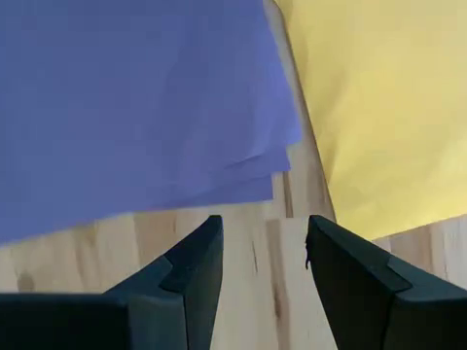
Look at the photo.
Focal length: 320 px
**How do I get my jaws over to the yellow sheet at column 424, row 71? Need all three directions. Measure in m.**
Right 0.12 m, up 0.05 m, forward 0.14 m.

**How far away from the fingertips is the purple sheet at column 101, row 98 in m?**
0.16 m.

